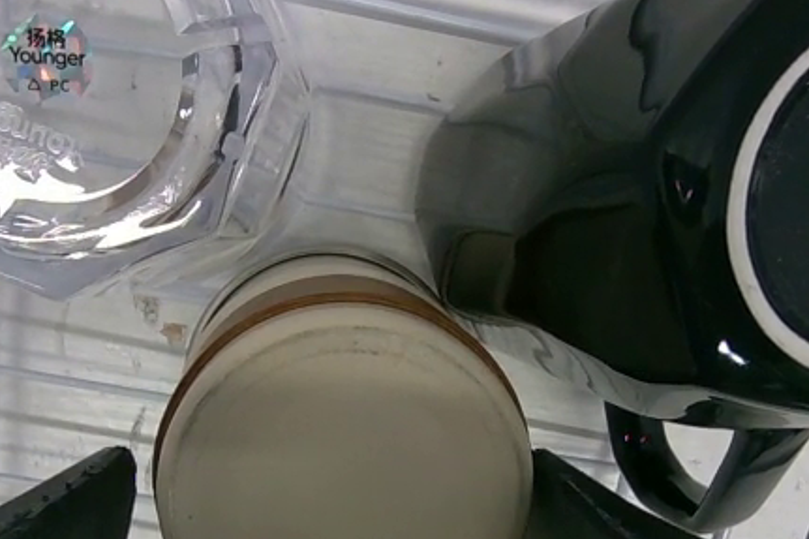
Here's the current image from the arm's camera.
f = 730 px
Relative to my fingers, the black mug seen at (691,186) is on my right.
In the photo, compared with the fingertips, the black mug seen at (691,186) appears higher.
